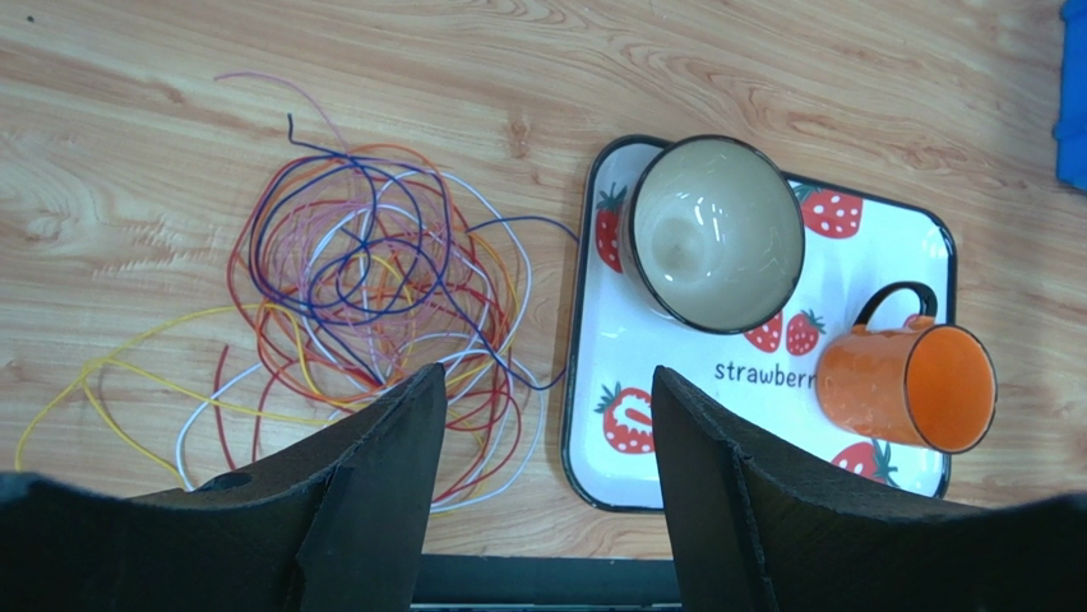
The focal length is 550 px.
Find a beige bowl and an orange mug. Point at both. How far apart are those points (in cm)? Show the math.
Beige bowl: pixel (715, 236), depth ≈ 40.2 cm
Orange mug: pixel (906, 383), depth ≈ 36.6 cm
Offset in the image plane ≈ 15.7 cm
Depth offset = 40.2 − 36.6 = 3.6 cm
Distance = √(offset in the image plane² + depth offset²) = √(15.7² + 3.6²) = 16.1 cm
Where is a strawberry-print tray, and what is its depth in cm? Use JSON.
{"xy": [664, 344], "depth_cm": 40.8}
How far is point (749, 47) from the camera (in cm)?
45.5
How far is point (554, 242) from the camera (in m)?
0.390
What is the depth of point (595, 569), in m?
0.384
